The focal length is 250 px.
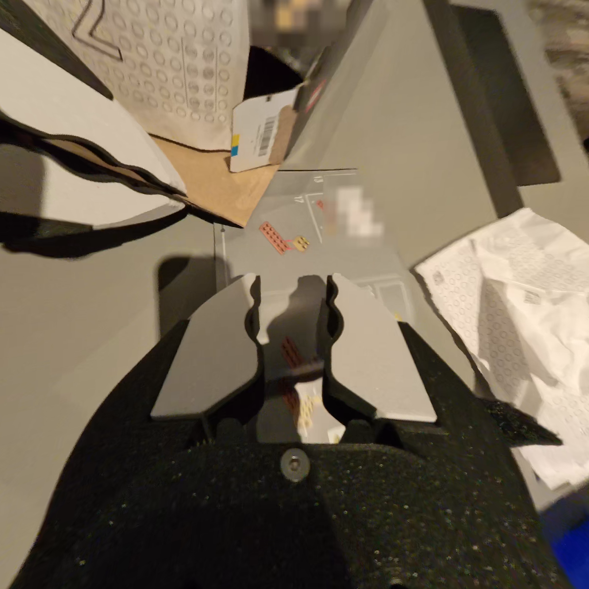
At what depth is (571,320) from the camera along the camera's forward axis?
0.20 m

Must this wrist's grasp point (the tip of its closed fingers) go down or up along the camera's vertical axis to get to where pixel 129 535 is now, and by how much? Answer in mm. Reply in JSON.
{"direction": "down", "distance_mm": 49}

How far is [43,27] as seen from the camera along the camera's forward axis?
3.61 inches

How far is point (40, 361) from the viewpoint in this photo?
15.3 cm

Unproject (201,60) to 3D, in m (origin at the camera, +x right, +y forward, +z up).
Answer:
(-0.055, 0.146, 0.138)

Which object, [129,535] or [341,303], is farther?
[341,303]

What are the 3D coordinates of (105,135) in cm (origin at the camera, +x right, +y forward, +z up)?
(-8.9, 11.6, 7.4)

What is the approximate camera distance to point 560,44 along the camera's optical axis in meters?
1.88

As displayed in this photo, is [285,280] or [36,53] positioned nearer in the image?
[36,53]

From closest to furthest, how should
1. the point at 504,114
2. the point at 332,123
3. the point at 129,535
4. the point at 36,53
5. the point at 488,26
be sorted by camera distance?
the point at 129,535, the point at 36,53, the point at 332,123, the point at 504,114, the point at 488,26

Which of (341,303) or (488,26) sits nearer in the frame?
(341,303)

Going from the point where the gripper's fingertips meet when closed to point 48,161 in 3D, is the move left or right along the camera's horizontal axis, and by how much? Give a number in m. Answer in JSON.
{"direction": "left", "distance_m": 0.103}

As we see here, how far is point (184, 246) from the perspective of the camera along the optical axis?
0.19 meters

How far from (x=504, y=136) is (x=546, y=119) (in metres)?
0.09

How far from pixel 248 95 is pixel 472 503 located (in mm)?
214

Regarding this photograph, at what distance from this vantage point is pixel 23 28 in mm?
88

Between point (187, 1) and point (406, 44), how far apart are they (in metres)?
0.28

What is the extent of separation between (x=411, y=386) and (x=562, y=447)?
0.27m

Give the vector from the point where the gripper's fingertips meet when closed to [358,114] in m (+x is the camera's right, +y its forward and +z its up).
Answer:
(0.064, 0.104, 0.171)

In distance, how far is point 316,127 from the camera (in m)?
0.23

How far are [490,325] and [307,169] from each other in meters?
0.21

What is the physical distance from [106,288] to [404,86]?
35.0 centimetres

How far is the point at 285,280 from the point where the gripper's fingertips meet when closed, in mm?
23

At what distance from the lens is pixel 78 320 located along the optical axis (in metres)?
0.16

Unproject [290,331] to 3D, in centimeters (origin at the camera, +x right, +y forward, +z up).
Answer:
(-0.3, 15.7, -2.4)

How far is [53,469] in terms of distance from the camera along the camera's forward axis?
145mm

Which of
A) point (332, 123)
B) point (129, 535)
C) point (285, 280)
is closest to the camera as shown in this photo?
point (129, 535)
